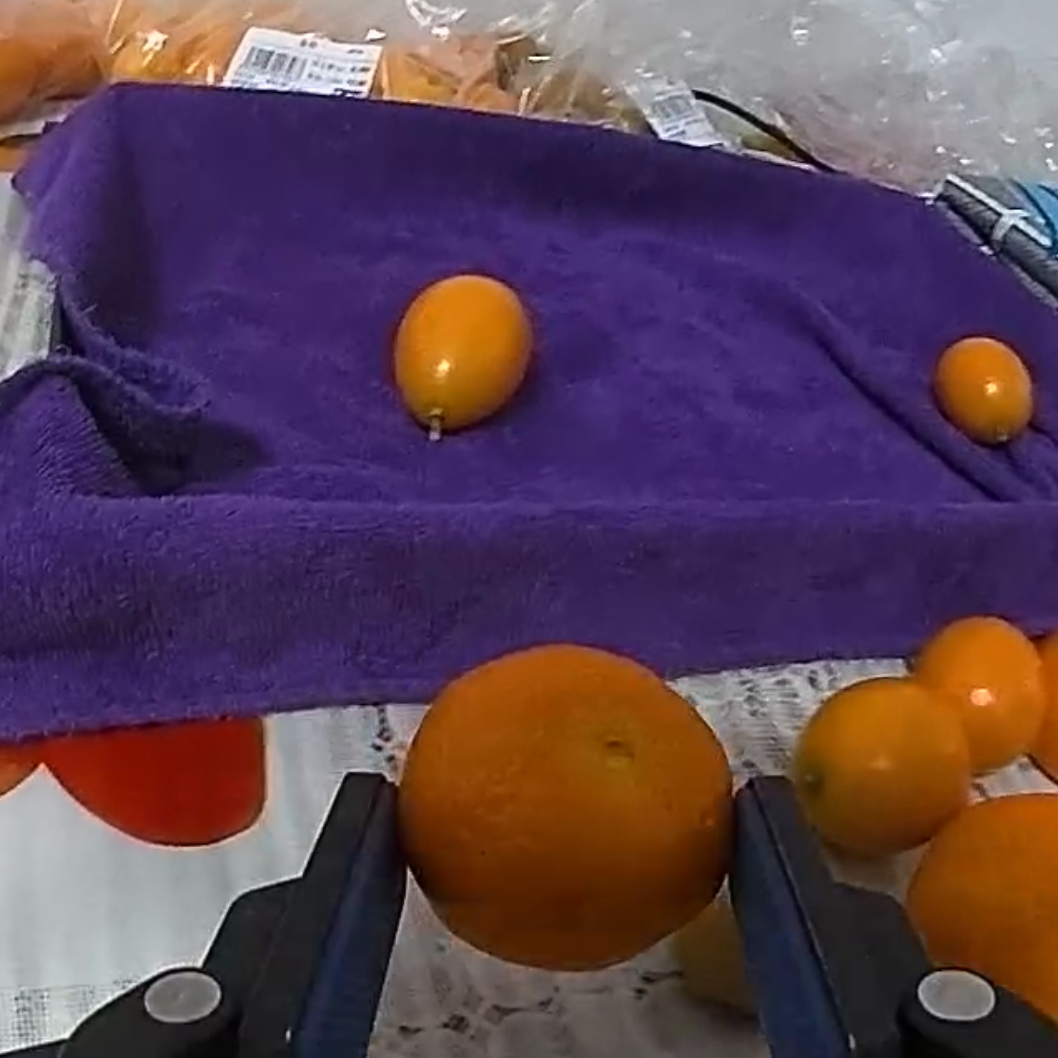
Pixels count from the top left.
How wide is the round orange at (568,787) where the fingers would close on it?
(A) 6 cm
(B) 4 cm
B
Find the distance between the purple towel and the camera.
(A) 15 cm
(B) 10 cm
A
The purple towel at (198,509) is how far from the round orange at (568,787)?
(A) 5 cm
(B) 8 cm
B
